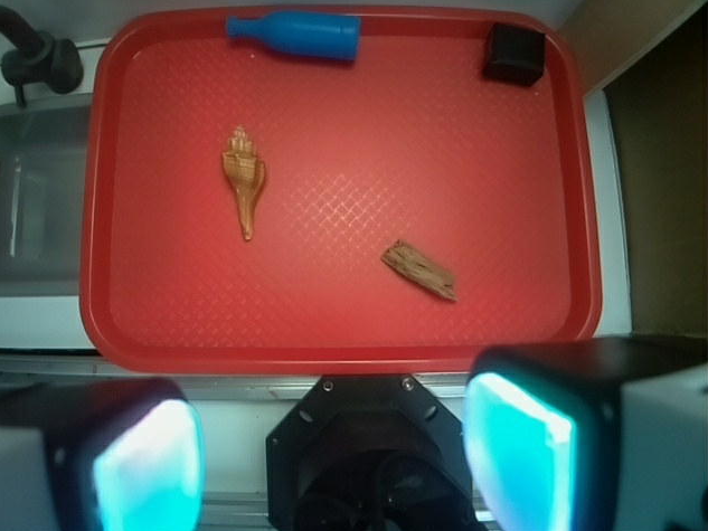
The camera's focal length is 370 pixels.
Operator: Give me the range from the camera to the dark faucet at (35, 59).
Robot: Somewhere near 27.4 centimetres.
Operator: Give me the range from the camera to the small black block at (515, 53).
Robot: Somewhere near 32.1 centimetres.
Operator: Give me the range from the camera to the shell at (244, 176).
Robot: Somewhere near 29.5 centimetres.
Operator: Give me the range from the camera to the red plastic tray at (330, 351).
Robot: Somewhere near 29.5 centimetres.
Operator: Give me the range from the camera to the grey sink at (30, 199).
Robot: Somewhere near 30.4 centimetres.
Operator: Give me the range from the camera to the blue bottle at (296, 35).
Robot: Somewhere near 29.9 centimetres.
